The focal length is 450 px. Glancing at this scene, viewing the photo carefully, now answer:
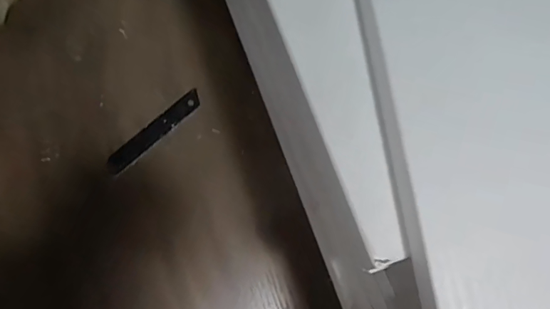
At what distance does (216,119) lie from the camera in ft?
1.259

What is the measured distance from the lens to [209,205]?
37.2 cm

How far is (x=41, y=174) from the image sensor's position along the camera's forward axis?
355 millimetres

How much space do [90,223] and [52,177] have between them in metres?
0.048

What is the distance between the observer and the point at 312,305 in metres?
0.350

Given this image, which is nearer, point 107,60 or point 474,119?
point 107,60

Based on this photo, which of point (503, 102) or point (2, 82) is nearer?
point (2, 82)

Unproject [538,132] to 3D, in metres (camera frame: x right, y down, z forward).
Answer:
(0.432, -0.037, 0.732)

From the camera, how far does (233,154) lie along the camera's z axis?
378 millimetres

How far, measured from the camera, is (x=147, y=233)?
361 mm

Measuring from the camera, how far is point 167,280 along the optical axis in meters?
0.347

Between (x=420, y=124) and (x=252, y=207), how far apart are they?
0.474m

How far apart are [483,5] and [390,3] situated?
0.509 feet

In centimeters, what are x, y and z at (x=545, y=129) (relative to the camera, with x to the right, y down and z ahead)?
(44.1, -4.1, 72.8)

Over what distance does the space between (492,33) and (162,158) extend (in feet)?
2.012

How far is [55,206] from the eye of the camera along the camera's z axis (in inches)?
13.90

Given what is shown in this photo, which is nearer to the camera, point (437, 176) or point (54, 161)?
point (54, 161)

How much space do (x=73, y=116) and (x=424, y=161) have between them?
579 mm

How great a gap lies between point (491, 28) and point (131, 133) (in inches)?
24.62

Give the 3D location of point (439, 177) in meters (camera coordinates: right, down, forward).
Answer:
(0.282, 0.040, 0.763)

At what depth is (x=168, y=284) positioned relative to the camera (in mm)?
346
